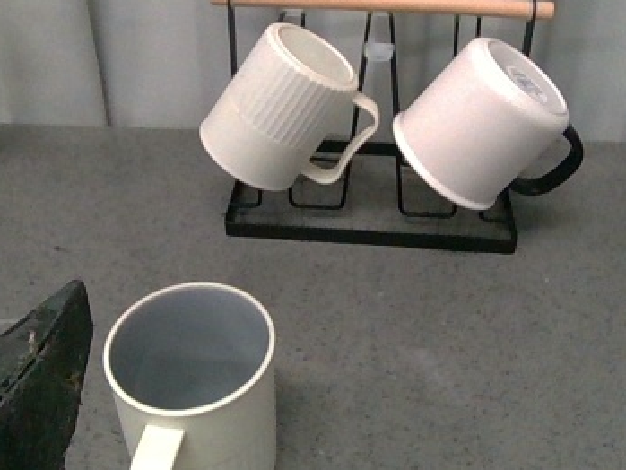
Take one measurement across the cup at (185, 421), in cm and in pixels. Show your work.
True span ~ 7.2 cm
Opposite edges: (124, 433), (275, 404)
Span in the image = sqrt((275 - 124)**2 + (433 - 404)**2) = 154 px
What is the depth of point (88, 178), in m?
0.63
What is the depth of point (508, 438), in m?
0.40
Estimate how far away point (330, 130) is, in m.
0.51
